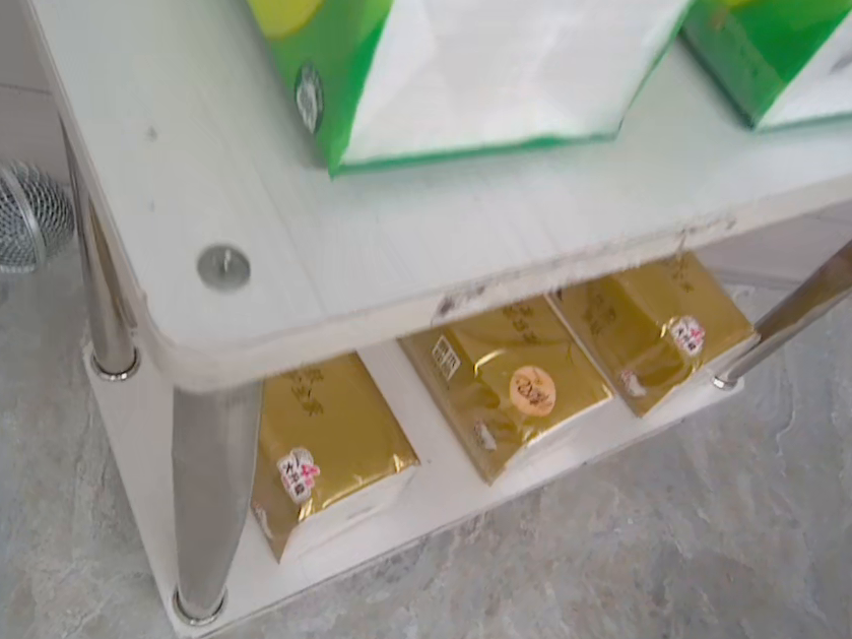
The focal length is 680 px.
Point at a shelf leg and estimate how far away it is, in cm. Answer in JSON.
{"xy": [213, 423], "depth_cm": 19.9}
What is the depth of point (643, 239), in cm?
20.0
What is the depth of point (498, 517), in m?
0.532
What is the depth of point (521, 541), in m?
0.528
